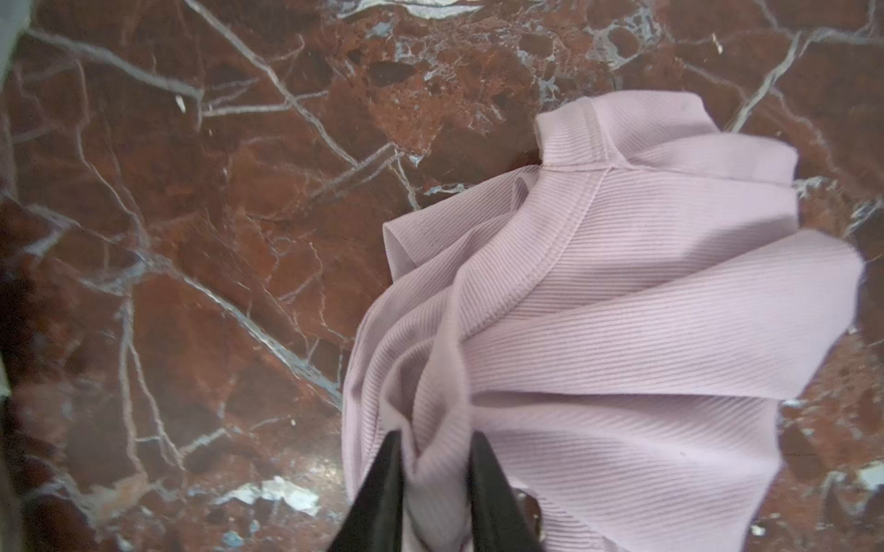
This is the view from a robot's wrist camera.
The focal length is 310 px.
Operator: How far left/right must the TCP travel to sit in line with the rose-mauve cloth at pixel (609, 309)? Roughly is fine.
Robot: Right by 6 cm
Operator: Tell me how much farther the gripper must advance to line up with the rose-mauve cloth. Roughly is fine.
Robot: ~3 cm
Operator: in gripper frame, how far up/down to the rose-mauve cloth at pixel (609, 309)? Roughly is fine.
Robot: Up by 3 cm
